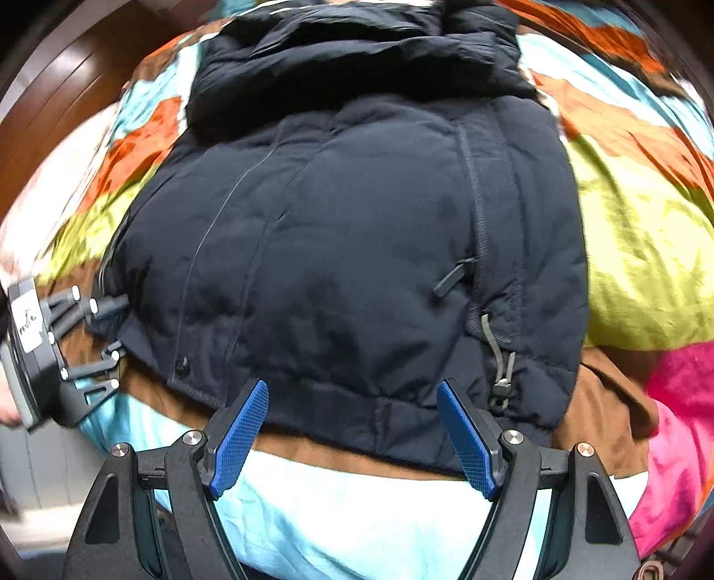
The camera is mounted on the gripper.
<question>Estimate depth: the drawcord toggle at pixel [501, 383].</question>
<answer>145 mm.</answer>
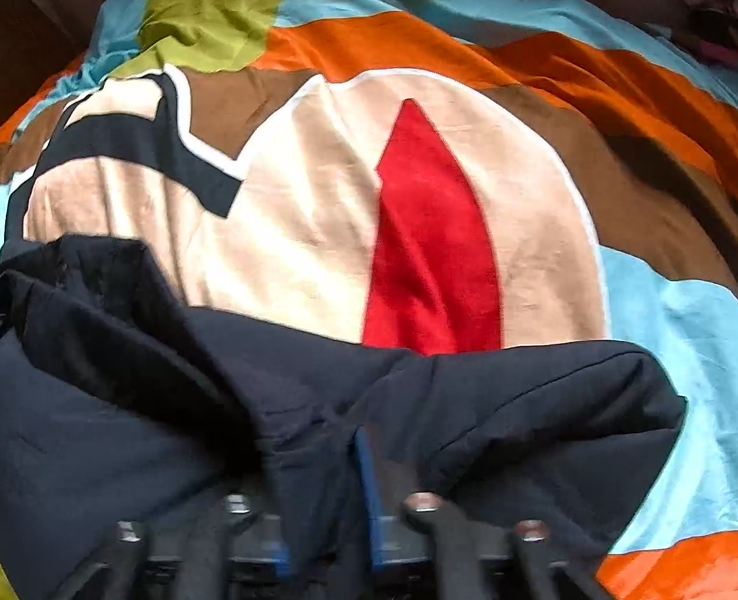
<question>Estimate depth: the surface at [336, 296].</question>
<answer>217 mm.</answer>
